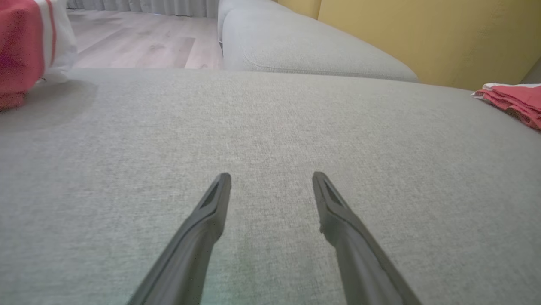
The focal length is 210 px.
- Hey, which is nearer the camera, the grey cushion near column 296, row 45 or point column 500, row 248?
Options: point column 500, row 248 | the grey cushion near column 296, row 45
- point column 500, row 248
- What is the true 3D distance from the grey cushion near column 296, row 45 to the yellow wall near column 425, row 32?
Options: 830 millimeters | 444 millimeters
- 444 millimeters
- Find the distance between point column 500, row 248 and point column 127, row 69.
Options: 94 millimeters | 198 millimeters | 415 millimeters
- 415 millimeters
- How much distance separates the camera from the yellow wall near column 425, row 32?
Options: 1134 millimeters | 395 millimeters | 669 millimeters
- 669 millimeters
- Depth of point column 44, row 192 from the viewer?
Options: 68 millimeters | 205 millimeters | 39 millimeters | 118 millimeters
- 118 millimeters
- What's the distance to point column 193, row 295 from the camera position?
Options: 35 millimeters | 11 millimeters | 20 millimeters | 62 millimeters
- 62 millimeters
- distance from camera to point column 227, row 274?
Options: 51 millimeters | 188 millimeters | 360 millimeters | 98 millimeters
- 98 millimeters
